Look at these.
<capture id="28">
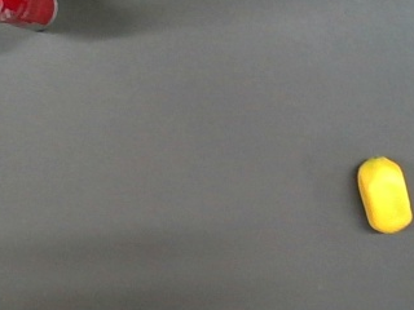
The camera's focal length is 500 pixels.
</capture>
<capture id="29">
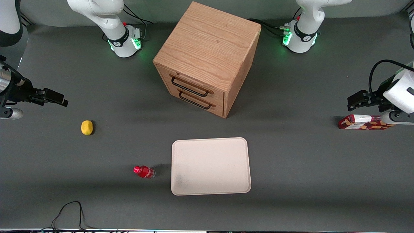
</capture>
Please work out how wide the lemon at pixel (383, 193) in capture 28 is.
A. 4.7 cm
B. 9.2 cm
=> A
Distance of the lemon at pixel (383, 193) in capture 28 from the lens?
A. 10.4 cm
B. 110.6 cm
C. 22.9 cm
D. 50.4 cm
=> D
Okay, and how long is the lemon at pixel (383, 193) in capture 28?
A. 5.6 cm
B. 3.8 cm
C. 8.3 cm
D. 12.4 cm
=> C
